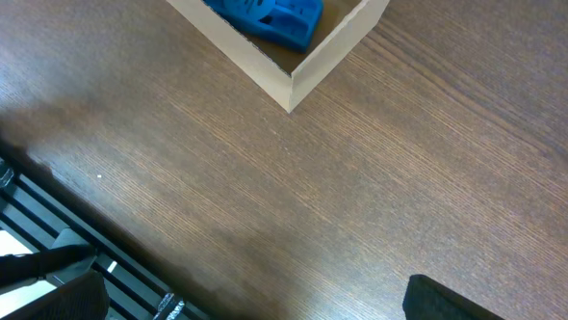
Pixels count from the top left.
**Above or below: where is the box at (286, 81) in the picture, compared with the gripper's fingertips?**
Above.

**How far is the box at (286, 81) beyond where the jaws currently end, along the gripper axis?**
8 in.

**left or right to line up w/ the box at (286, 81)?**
Right.

